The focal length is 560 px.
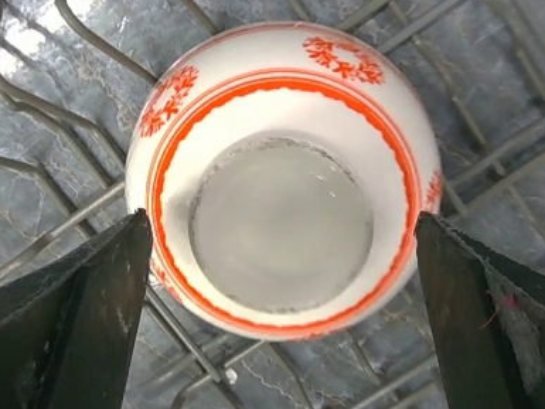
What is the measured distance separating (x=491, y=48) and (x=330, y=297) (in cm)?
11.7

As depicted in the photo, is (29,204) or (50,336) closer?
(50,336)

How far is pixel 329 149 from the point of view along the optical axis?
14.8 cm

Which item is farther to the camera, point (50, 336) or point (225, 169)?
point (225, 169)

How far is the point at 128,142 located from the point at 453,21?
130 millimetres

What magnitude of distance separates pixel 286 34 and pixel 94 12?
0.076 m

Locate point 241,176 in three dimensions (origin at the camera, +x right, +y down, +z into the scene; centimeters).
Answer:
(-0.8, -0.7, 14.4)

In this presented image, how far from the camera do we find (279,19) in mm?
198

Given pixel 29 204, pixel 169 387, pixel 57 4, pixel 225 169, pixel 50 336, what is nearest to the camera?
pixel 50 336

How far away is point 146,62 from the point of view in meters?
0.202

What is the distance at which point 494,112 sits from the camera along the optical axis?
0.208 meters

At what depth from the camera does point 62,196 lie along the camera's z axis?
8.51 inches

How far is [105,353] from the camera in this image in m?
0.116

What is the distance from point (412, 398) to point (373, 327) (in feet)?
0.120

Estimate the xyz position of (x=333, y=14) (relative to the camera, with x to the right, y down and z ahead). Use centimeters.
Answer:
(2.2, -7.0, 19.7)

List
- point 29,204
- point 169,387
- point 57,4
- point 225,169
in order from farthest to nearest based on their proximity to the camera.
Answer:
point 169,387
point 29,204
point 57,4
point 225,169

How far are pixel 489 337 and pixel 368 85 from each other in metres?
0.086

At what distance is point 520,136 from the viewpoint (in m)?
0.198

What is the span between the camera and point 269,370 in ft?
0.785

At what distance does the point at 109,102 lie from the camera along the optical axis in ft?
0.677

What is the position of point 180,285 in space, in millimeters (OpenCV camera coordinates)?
(-28, 25, 174)

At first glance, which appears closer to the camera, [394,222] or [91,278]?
[91,278]

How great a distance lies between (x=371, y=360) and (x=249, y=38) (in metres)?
0.144
